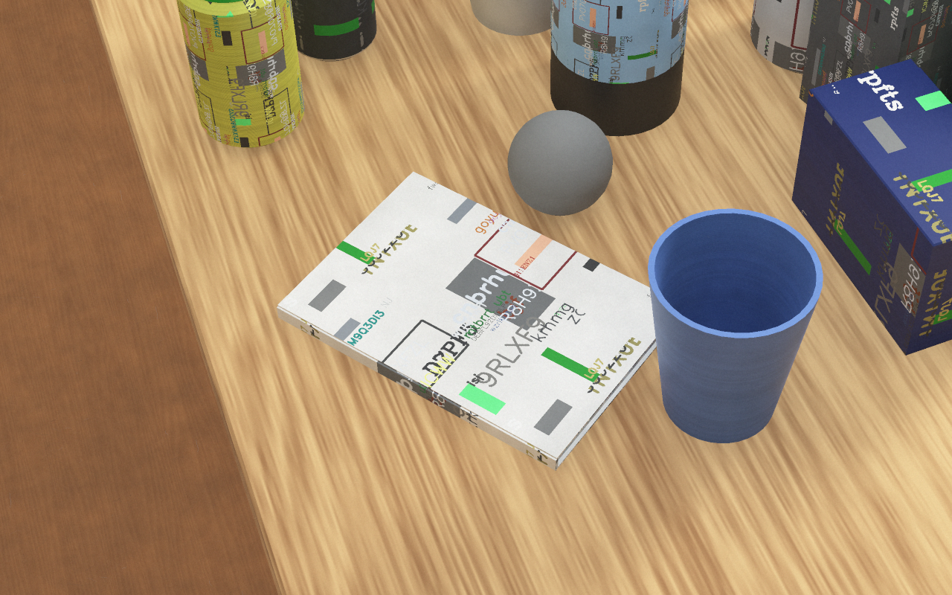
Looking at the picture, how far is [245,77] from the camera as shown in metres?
0.953

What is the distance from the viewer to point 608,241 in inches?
37.24

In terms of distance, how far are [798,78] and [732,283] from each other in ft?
0.723

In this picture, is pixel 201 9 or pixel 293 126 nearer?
pixel 201 9

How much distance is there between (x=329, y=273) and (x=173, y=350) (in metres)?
1.202

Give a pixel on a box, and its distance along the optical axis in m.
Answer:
[884,195], 0.857 m

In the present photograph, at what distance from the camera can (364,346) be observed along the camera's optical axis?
889 millimetres

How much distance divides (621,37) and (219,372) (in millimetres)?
279

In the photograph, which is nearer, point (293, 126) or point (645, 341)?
point (645, 341)

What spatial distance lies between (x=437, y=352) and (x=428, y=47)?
0.245 meters

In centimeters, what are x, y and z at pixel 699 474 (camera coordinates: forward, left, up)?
(84.4, -10.8, -8.5)

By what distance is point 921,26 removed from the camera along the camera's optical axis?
91.4cm

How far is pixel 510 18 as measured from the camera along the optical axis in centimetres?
104.7

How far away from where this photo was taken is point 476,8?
3.476 feet

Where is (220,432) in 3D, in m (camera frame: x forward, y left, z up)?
(2.007, 0.292, -0.154)

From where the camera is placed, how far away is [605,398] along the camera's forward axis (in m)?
0.864

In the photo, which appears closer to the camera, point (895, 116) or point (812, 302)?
point (812, 302)

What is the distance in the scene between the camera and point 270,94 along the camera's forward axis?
0.968 meters

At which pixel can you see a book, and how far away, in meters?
(480, 317), 0.900 meters
